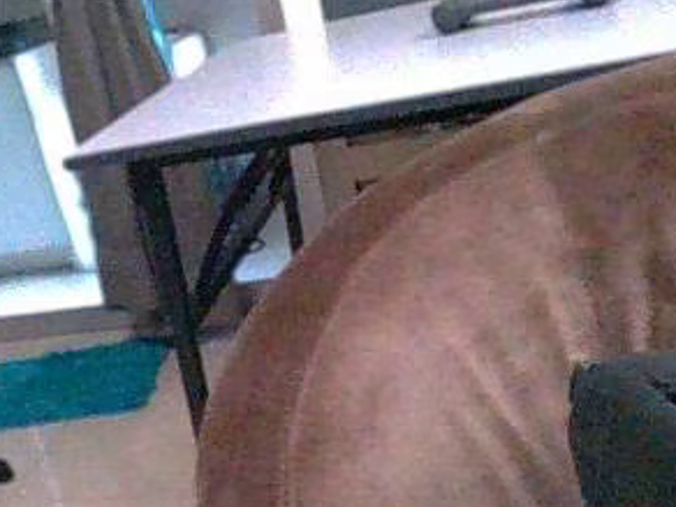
> What's the 3D distance the spot at (450, 454) to the spot at (334, 336) in cm? Digits only.
11.3
> What is the distance between the camera and the spot at (392, 478) in cm? Digits only.
62.4
> what is distance of the spot at (390, 86) to the camera
Report lengths in cm. Digits only.
93.0
> Would you say the spot at (450, 454) is behind the spot at (380, 96), depth-wise, from the camera's view? True or false?
false
